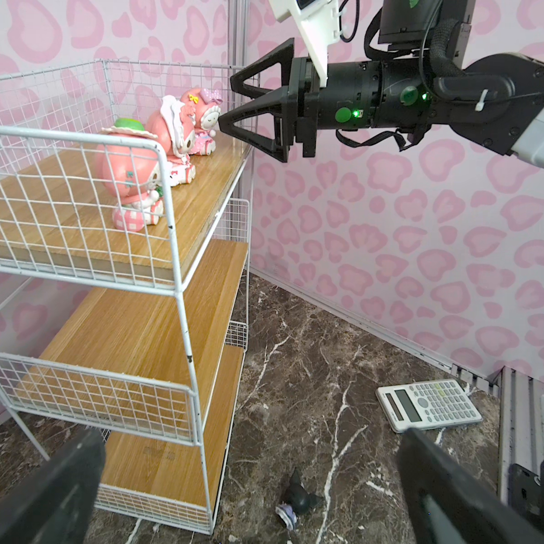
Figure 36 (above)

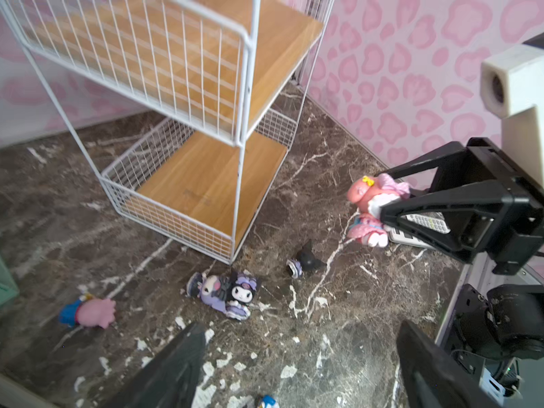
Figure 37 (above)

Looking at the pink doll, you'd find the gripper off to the left in this shot.
